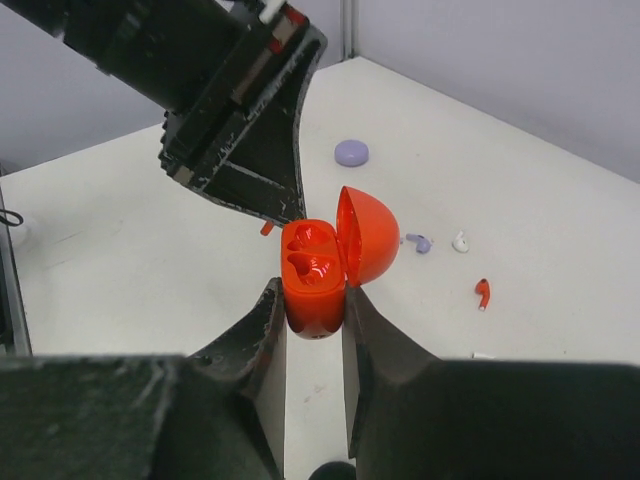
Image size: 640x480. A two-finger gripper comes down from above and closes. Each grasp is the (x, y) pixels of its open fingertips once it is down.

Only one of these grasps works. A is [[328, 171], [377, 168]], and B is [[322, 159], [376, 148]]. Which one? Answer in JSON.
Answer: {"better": "B", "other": "misses"}

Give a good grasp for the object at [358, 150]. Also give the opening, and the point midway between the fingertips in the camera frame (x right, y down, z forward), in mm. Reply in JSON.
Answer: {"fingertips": [[328, 157], [375, 157]], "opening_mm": 68, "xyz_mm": [44, -124, 567]}

